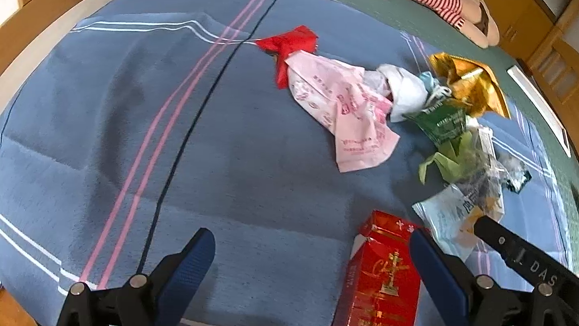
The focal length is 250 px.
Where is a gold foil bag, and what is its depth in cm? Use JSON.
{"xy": [469, 81], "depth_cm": 25.5}
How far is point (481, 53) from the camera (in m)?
0.732
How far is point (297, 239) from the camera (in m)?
0.176
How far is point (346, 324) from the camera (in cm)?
13.0
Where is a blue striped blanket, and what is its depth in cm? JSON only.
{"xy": [168, 144], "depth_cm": 18.3}
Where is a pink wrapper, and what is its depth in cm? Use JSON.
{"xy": [345, 109], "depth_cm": 21.5}
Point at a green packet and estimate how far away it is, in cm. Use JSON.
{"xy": [439, 123], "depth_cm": 23.6}
